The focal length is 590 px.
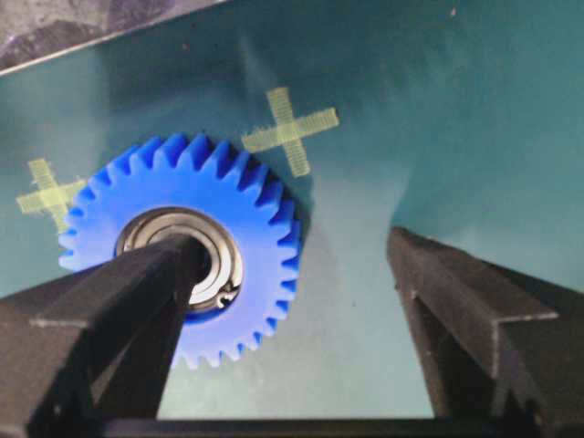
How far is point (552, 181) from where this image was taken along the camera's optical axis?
0.160m

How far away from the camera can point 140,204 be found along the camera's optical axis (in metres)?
0.150

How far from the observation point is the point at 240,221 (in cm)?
15.0

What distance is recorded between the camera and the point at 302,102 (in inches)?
6.13

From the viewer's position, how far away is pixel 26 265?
179 mm

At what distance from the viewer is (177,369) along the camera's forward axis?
0.626 ft

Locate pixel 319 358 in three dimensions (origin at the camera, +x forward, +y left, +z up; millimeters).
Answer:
(186, -10, -41)

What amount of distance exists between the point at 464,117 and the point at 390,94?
0.020m

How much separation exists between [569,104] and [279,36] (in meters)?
0.076

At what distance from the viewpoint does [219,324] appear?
0.161 meters

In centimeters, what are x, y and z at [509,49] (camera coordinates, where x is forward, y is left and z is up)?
(14.8, -5.5, 4.4)

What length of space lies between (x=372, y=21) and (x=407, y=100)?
22 millimetres

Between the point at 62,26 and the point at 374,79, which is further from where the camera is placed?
the point at 374,79

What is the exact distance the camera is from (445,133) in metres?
0.157

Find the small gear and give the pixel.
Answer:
(260, 245)

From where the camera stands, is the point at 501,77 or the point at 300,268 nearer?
the point at 501,77

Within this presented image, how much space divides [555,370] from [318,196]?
9.4 cm
